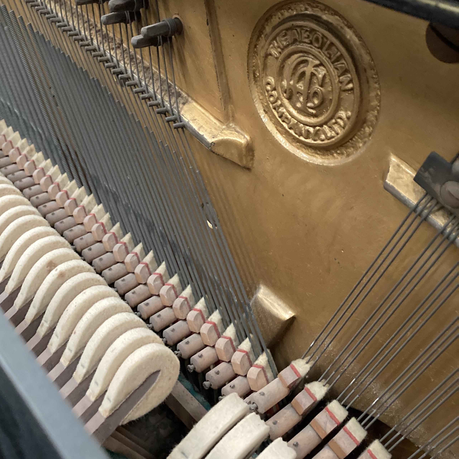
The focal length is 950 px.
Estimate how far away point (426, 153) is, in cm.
37.1
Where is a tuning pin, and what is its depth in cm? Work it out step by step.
Location: (157, 32)
Opposite edges: (132, 44), (181, 22)
Apparent span = √((181 − 132)² + (44 − 22)²) = 54 px
Actual span ≈ 2.6 cm
Depth = focal length × actual span / apparent span = 950 × 2.6 / 54 = 45.7 cm
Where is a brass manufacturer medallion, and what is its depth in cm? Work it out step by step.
Location: (313, 80)
Opposite edges: (283, 2), (344, 157)
Apparent span = √((344 − 283)² + (157 − 2)²) = 167 px
Actual span ≈ 7.0 cm
Depth = focal length × actual span / apparent span = 950 × 7.0 / 167 = 39.8 cm
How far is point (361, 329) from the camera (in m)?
0.432
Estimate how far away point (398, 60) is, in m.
0.363
